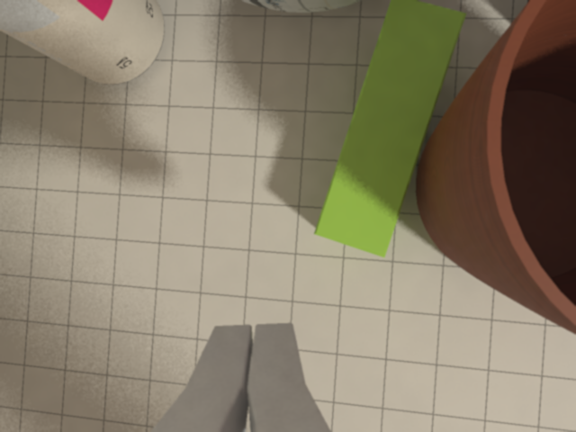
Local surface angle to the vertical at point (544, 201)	90 deg
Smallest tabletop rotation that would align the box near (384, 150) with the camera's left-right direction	72 deg
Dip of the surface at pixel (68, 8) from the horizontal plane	90 deg
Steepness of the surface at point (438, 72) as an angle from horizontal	1 deg
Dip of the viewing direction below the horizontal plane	82 deg
